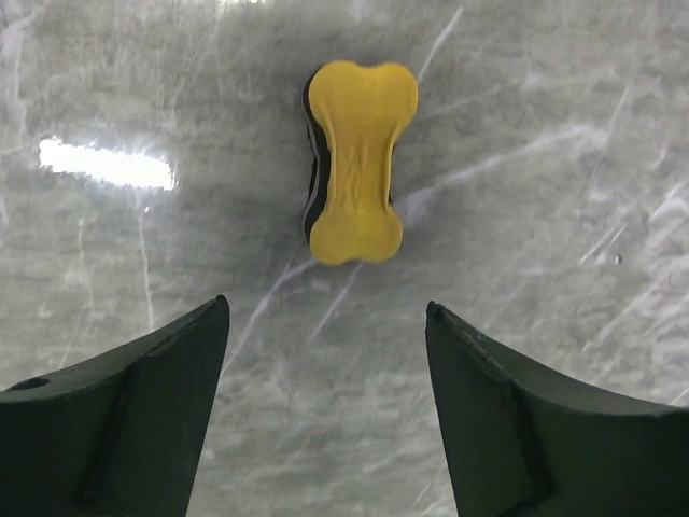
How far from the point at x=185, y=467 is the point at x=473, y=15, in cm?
roughly 17.6 cm
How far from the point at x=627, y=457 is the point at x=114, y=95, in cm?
roughly 16.7 cm
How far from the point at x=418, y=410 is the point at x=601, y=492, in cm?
roughly 19.6 cm
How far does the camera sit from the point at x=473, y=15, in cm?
Roughly 15.3 cm.
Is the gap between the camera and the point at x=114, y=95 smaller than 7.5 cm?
no
